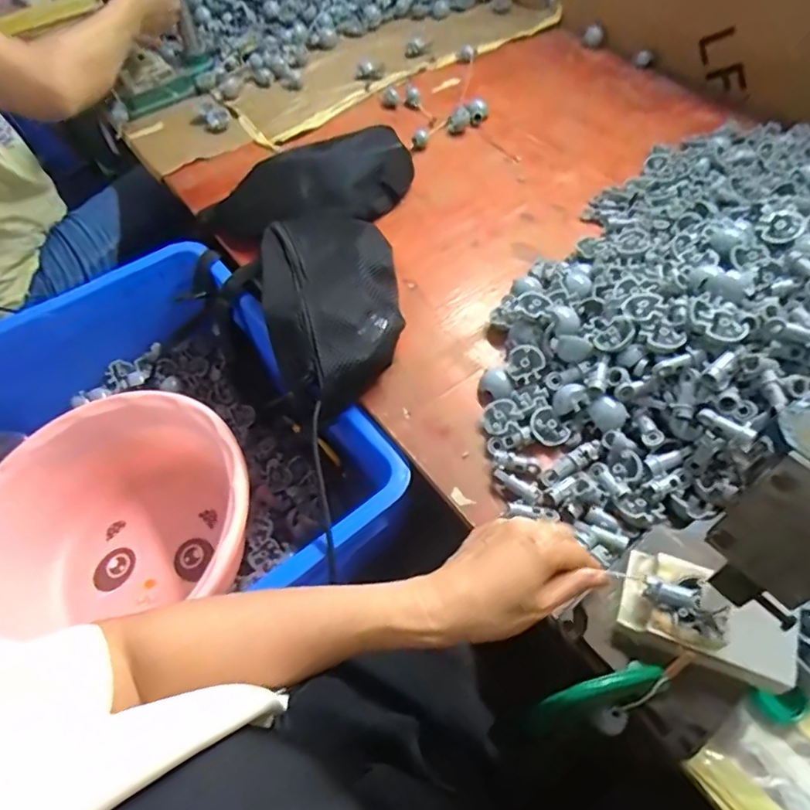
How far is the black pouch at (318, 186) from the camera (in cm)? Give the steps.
Endpoints: (198, 222), (412, 163)
Physical size: about 29.3 cm
Size in the image = sqrt((412 - 198)^2 + (222 - 163)^2) = 222 px
Focal length: about 540 px
Distance = focal length * physical size / size in the image = 540 * 29.3 / 222 = 71.3 cm
